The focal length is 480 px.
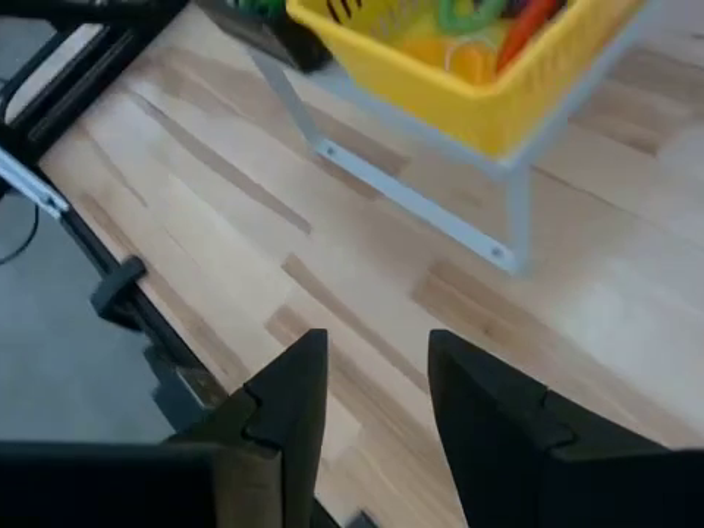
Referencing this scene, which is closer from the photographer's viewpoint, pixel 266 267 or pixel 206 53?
pixel 266 267

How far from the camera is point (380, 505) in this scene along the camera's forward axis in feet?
0.971

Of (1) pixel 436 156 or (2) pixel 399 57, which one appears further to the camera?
(1) pixel 436 156

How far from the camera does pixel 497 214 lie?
1.151ft

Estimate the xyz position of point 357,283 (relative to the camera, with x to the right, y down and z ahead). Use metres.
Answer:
(0.003, 0.015, 0.363)

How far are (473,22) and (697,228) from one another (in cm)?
19.5

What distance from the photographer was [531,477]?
62 mm

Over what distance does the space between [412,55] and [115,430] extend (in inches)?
58.90

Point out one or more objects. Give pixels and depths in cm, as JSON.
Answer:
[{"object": "rack", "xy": [519, 220], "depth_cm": 26.8}]

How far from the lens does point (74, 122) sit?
22.64 inches

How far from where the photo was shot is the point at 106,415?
4.671 feet

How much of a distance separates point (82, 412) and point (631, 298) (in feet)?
5.263

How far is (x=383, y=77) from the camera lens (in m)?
0.201

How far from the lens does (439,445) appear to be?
30.0 cm

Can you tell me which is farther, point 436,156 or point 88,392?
point 88,392

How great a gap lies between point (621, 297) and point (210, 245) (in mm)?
322

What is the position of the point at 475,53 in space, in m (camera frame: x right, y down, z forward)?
(0.058, -0.099, 0.227)

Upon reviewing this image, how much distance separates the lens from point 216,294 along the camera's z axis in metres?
0.402
